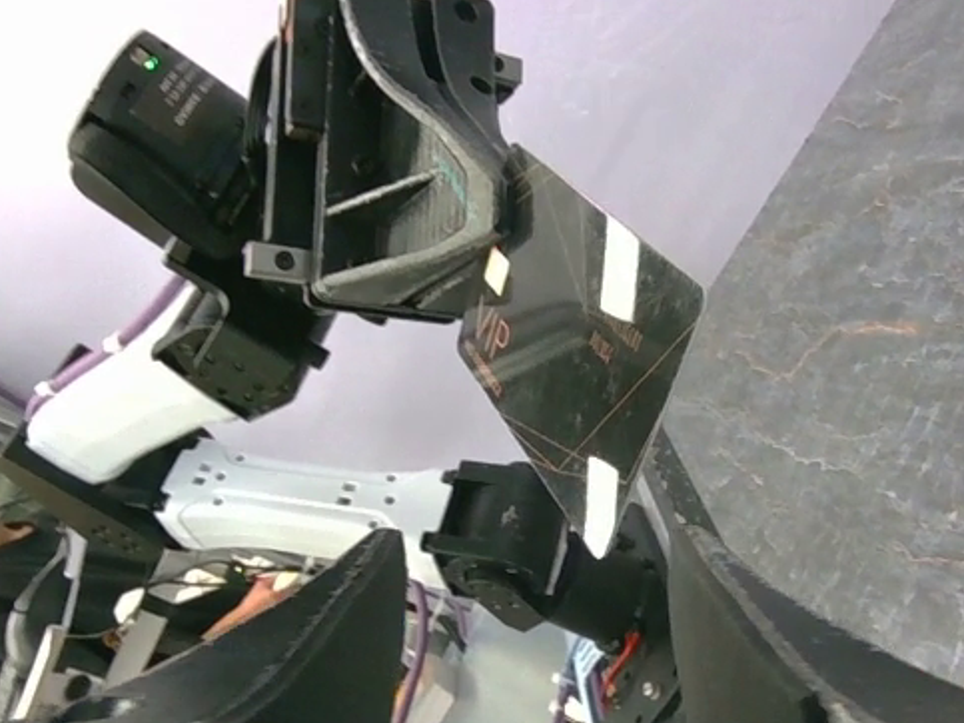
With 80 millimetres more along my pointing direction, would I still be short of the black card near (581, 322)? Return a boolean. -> False
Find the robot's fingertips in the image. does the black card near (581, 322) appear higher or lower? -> Higher
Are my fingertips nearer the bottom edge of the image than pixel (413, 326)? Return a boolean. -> True
